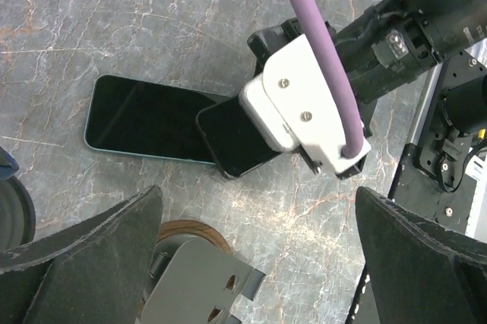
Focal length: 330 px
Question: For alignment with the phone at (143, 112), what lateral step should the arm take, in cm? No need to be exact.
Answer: For the phone at (143, 112): 11 centimetres to the left.

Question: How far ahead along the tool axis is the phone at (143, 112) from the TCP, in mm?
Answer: Roughly 140 millimetres ahead of the tips.

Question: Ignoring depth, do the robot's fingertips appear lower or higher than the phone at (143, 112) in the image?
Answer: In the image, the robot's fingertips appear lower than the phone at (143, 112).

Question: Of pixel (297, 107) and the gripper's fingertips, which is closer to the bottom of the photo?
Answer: The gripper's fingertips are nearer the bottom of the photo than pixel (297, 107).

